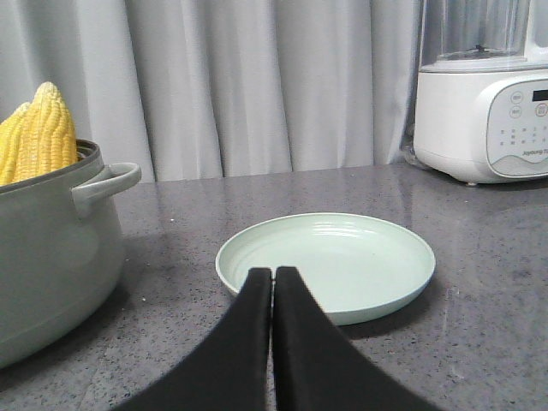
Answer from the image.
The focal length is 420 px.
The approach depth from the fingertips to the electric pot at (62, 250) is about 17.5 centimetres.
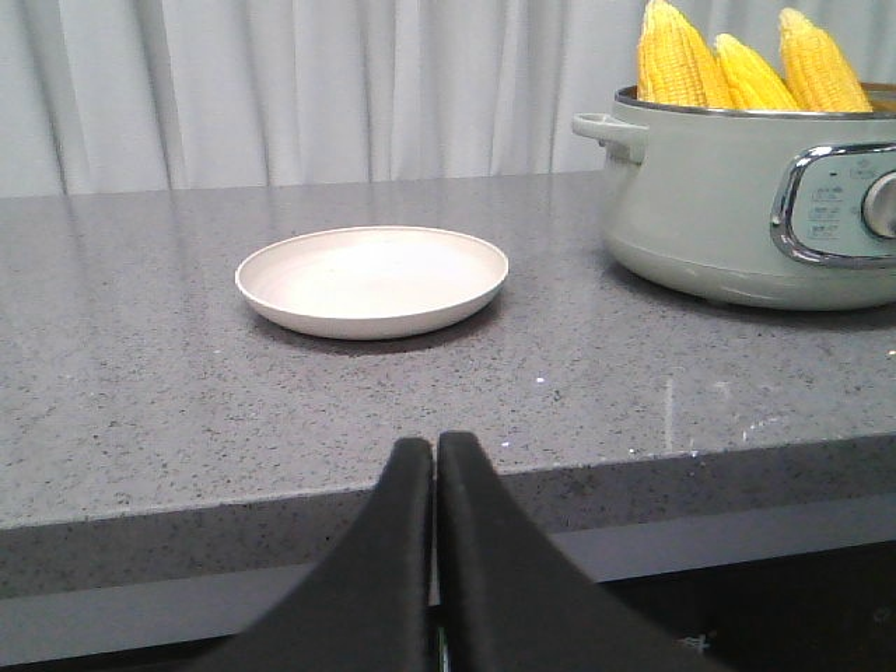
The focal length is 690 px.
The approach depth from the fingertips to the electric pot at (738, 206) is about 32.8 centimetres.
